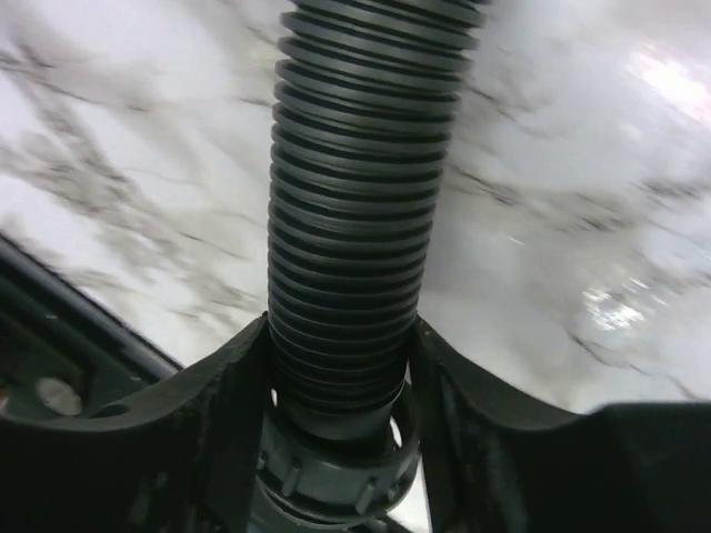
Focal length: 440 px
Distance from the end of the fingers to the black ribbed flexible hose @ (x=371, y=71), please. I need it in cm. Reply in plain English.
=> Straight-line range from the fingertips to the black ribbed flexible hose: 8.5 cm.
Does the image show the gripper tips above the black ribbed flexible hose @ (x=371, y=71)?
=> No.
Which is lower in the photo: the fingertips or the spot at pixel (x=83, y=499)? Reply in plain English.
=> The spot at pixel (x=83, y=499) is lower in the photo.
